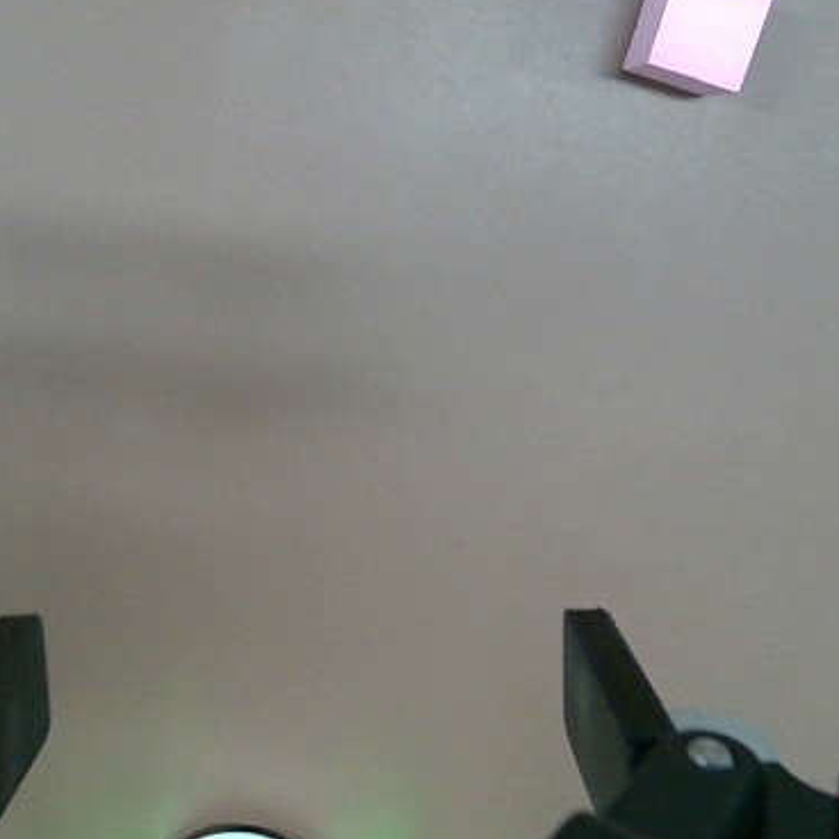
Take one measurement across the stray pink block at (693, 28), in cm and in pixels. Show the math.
Physical size: about 7.3 cm
Edge pixels: (640, 11), (753, 48)
Apparent size = sqrt((753 - 640)^2 + (48 - 11)^2) = 119 px
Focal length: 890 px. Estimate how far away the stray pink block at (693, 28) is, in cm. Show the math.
Distance = focal length * physical size / apparent size = 890 * 7.3 / 119 = 54.6 cm
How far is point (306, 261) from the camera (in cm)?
61.3
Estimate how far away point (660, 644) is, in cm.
66.3
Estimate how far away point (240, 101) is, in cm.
59.3
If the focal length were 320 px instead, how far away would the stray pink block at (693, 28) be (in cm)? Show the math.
Distance = focal length * physical size / apparent size = 320 * 7.3 / 119 = 19.6 cm
